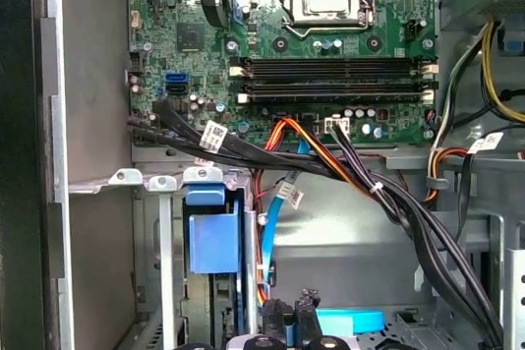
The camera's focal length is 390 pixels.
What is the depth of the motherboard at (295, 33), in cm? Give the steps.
Real size ≈ 24.4 cm
Edge pixels: (130, 33), (435, 33)
Size in the image = 435 − 130 = 305 px
Depth = focal length × real size / size in the image = 390 × 24.4 / 305 = 31.2 cm
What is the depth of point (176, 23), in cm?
30.7
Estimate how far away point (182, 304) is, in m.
0.179
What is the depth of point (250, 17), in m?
0.308
